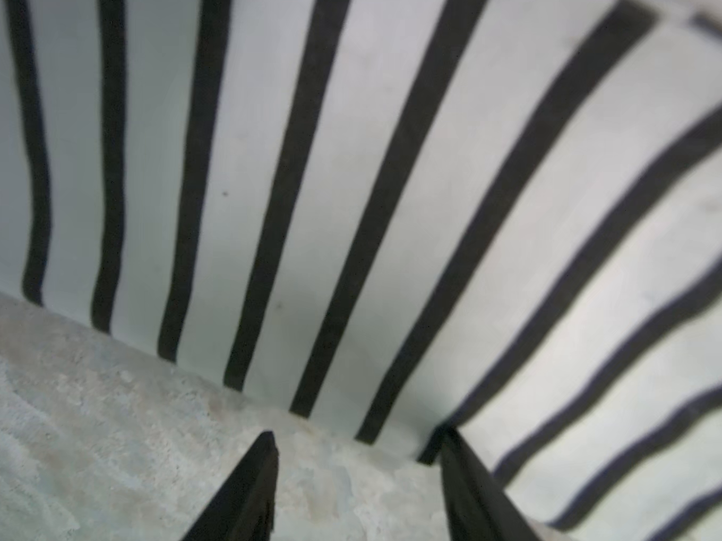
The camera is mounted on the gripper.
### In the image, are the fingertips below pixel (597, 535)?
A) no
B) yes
A)

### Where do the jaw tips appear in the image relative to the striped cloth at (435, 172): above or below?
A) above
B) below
B)

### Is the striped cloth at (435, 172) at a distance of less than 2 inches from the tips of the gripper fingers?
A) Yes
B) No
B)

